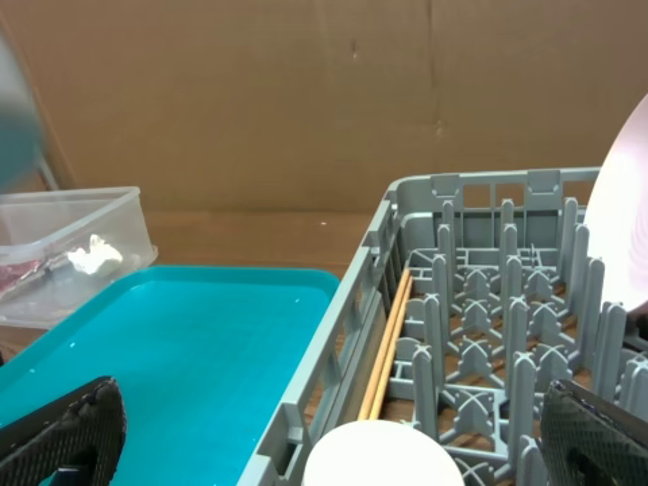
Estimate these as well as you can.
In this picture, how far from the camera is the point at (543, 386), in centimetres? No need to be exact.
30 centimetres
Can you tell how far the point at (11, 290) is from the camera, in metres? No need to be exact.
0.50 metres
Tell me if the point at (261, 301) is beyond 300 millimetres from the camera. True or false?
true
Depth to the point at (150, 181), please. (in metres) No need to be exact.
0.80 metres
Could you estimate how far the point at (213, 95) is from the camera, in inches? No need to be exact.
26 inches
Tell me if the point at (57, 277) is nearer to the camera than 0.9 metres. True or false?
true
